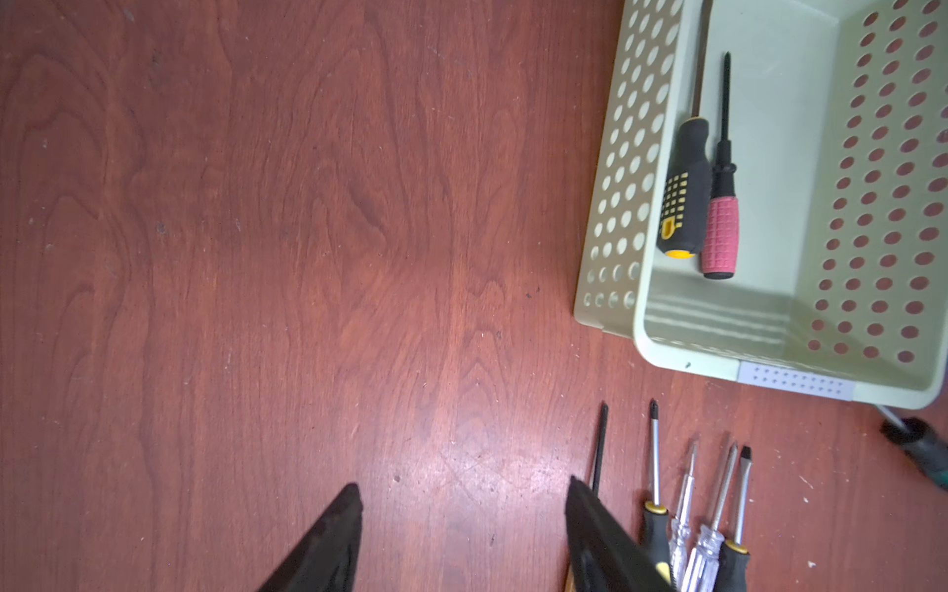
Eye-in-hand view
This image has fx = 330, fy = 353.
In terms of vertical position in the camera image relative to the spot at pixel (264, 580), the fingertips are further up.
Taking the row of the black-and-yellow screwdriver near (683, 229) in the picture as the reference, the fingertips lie below it.
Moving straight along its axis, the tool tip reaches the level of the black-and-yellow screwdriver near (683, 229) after 16.6 centimetres.
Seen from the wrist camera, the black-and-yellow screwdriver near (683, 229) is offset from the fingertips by 15.4 centimetres to the right.
